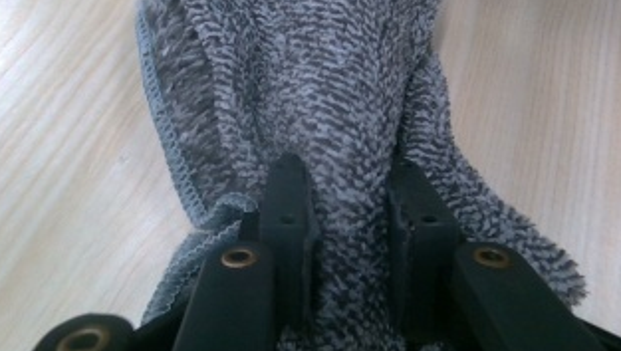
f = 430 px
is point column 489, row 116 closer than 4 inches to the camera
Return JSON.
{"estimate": false}

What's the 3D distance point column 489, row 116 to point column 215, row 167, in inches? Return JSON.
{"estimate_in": 3.9}

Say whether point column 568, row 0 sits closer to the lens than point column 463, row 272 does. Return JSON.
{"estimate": false}

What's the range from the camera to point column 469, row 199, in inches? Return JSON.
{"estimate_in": 3.6}

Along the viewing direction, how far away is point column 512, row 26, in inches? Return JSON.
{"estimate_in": 6.4}

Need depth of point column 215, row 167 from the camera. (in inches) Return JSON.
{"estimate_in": 3.8}

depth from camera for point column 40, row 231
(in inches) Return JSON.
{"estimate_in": 4.9}

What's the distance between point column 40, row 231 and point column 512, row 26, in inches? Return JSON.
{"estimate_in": 7.0}

